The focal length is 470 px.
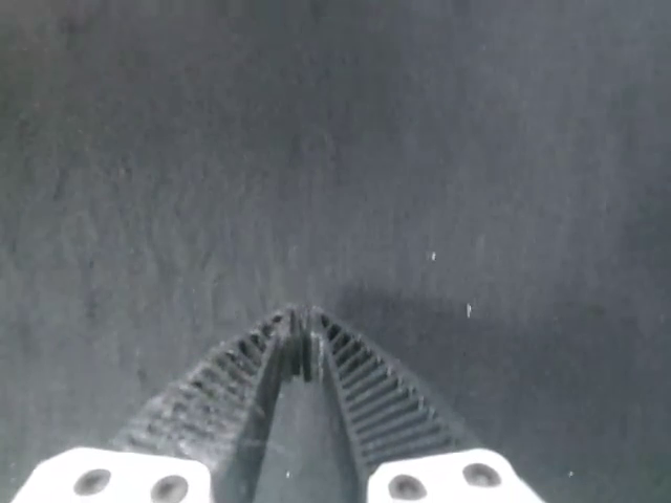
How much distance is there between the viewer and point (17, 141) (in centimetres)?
15.8

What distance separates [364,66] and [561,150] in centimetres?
6.8

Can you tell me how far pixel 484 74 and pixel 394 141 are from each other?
0.035 meters

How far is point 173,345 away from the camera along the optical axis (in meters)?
0.143

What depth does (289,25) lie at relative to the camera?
6.05 inches

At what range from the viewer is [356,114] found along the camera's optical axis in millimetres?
156

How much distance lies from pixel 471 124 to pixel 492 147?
10 mm

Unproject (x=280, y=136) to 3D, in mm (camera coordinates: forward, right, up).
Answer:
(152, -16, 34)

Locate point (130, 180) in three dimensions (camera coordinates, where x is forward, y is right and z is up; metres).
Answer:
(0.152, -0.063, 0.020)

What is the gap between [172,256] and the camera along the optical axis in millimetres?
146

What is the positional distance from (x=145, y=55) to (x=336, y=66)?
63 millimetres

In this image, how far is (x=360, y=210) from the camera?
147mm

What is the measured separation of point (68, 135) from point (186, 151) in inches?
1.70

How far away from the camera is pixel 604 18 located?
143 mm

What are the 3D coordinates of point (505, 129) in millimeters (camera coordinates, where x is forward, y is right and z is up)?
(153, 57, 37)

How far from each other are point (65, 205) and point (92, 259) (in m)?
0.024

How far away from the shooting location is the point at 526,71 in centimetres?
15.0

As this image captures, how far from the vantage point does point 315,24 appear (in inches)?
6.03
